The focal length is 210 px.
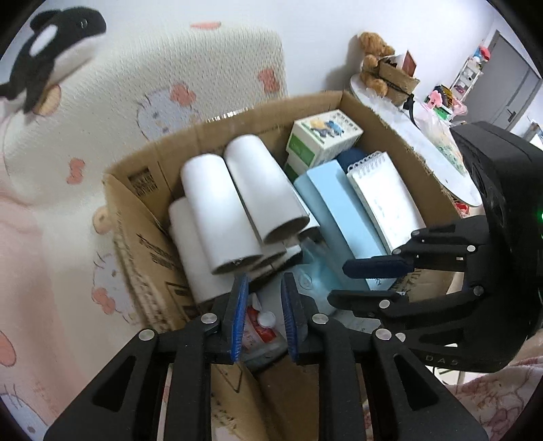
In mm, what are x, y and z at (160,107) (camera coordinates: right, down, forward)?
(-173, -191, 266)

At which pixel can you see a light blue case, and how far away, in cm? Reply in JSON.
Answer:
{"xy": [336, 211], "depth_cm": 20.1}

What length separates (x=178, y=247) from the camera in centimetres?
18.7

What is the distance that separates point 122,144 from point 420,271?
467 mm

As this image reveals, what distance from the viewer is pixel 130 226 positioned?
0.431 feet

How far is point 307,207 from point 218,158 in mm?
104

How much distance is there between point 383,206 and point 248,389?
227 mm

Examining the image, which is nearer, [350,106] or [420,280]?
[420,280]

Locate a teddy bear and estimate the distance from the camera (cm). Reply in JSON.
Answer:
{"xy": [373, 61], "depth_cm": 44.9}

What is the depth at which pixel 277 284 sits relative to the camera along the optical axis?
0.758 ft

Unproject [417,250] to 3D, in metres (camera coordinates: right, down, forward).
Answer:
(0.113, 0.019, 0.126)

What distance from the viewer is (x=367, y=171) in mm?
208

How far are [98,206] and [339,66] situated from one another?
82.3 centimetres

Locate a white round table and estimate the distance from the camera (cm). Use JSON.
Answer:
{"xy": [435, 153], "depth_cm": 45.8}

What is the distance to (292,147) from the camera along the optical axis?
23.7 cm

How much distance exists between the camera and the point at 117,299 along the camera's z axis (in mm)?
255

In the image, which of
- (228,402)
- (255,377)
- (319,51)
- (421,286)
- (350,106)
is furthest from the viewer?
(319,51)

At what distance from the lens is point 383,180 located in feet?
0.693

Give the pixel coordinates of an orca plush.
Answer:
(50,44)

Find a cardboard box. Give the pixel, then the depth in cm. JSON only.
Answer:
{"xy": [132, 217], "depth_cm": 14.4}

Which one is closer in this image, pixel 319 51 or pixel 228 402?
pixel 228 402

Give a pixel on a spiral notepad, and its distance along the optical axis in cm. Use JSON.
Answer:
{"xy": [386, 199], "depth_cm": 20.7}

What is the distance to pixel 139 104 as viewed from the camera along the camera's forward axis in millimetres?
237
